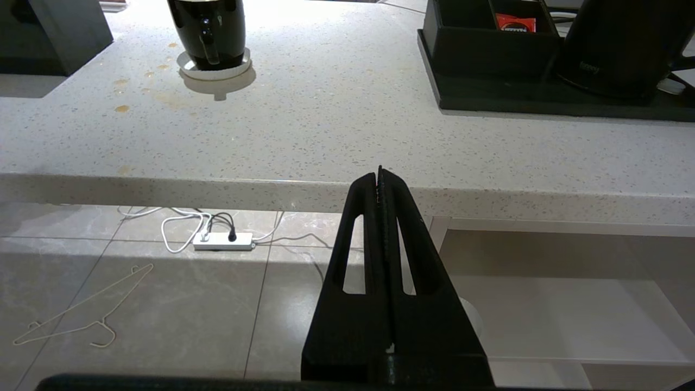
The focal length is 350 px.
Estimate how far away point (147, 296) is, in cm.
115.0
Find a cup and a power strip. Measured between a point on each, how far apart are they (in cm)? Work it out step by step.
Cup: at (208, 19), depth ~ 40.4 cm
Power strip: at (218, 242), depth ~ 130.5 cm
Offset in the image plane ~ 50.2 cm
Depth offset = 130.5 - 40.4 = 90.1 cm
Distance = sqrt(offset in the image plane**2 + depth offset**2) = sqrt(50.2**2 + 90.1**2) = 103.1 cm
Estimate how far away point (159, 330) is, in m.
1.081
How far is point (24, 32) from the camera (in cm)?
41.4
